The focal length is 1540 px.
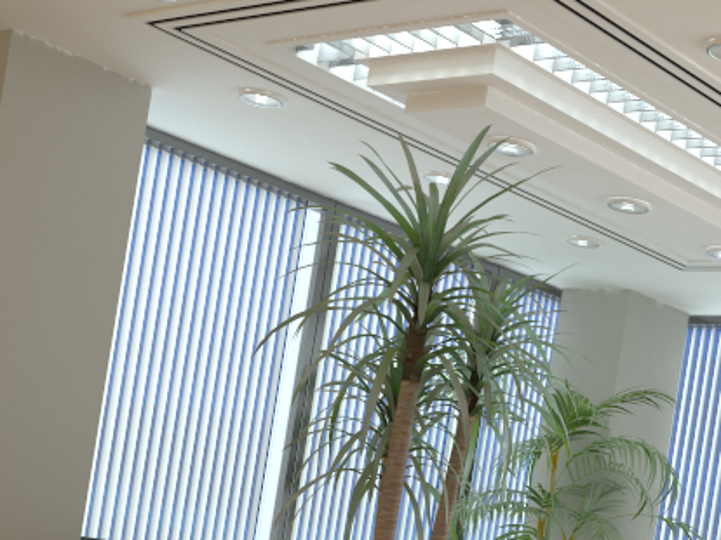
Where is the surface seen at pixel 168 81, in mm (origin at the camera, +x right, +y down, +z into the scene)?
(-914, -882, 7811)

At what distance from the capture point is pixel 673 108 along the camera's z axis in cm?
674

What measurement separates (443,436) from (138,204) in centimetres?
290

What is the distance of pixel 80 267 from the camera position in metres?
7.65

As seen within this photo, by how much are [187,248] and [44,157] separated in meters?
1.67

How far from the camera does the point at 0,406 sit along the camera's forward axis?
7316 millimetres

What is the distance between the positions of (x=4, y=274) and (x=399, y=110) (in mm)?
1987

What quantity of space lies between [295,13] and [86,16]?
1105 millimetres

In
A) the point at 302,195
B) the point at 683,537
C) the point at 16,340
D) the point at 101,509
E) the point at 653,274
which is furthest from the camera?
the point at 683,537

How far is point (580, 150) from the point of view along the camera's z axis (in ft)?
23.1

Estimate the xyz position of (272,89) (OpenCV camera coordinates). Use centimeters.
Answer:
(-40, -83, 762)

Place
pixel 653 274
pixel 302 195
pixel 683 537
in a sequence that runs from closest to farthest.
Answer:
pixel 302 195 → pixel 653 274 → pixel 683 537

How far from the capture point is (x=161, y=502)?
8921 millimetres

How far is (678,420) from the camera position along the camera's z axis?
1150 centimetres

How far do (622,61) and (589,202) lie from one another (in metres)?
2.41

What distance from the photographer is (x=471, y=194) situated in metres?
8.95

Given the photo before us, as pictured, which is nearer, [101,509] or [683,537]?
[101,509]

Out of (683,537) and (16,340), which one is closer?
(16,340)

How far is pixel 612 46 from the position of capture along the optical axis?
6.09 meters

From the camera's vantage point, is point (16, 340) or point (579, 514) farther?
point (579, 514)

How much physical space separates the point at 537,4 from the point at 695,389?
611cm

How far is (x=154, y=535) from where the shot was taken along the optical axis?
887 centimetres

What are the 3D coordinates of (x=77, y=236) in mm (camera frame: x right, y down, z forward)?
(-1343, -142, 7644)
